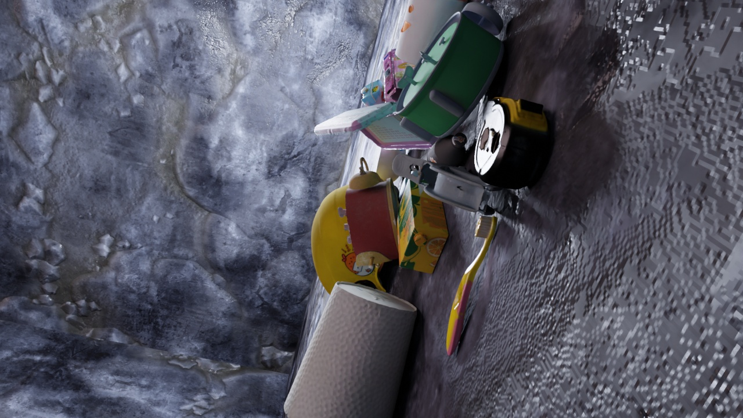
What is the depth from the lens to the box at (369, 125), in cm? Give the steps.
Edge pixels: (314, 128), (431, 145)
Physical size across the view ≈ 17.4 cm
Size in the image = sqrt((431 - 314)^2 + (145 - 128)^2) = 118 px
Focal length ≈ 530 px
Distance = focal length * physical size / size in the image = 530 * 17.4 / 118 = 78.2 cm
